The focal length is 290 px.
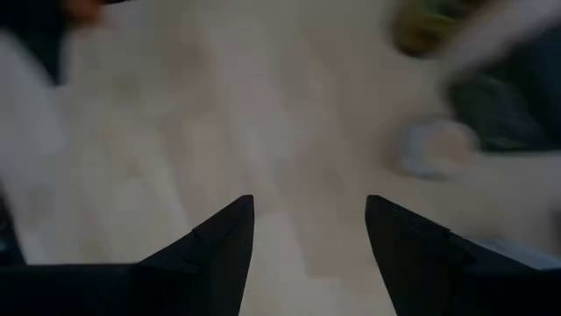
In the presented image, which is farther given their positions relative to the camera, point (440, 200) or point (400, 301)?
point (440, 200)

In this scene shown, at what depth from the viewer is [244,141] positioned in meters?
0.376

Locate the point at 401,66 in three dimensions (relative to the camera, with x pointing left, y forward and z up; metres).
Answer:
(-0.149, 0.355, 0.117)

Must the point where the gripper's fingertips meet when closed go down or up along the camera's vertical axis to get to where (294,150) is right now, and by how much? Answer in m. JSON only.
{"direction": "up", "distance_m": 0.030}

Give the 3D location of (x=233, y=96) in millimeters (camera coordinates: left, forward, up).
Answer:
(65, 377, 83)

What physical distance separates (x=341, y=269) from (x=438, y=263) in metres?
0.327

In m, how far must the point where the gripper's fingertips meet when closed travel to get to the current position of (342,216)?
0.270

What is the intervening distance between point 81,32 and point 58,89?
87mm

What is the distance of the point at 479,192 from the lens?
1.143 feet

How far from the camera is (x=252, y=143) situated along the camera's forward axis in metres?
0.375

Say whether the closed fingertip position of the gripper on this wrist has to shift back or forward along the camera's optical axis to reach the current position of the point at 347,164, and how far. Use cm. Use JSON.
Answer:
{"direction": "forward", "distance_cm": 25.4}

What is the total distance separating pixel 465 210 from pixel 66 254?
0.548 metres

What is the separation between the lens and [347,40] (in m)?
0.361

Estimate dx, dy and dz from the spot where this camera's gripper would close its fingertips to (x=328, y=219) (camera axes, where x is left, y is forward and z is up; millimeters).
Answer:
(-49, 257, -59)

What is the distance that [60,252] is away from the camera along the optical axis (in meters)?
0.405

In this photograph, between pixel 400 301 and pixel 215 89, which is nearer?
pixel 400 301

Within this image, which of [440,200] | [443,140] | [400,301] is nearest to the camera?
[400,301]

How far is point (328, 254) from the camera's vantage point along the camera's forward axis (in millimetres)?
367

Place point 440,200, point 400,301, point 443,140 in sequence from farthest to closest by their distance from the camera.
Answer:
point 440,200
point 443,140
point 400,301

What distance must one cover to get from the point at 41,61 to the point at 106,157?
0.488ft

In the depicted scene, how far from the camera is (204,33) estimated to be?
37.8 centimetres

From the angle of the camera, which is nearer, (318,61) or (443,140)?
(443,140)

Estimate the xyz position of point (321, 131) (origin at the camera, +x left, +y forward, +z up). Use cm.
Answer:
(-5.0, 36.6, 3.7)

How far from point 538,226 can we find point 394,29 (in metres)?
0.299

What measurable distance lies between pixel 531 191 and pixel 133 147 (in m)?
0.517

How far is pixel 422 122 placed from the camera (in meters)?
0.350

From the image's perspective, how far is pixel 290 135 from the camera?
370 millimetres
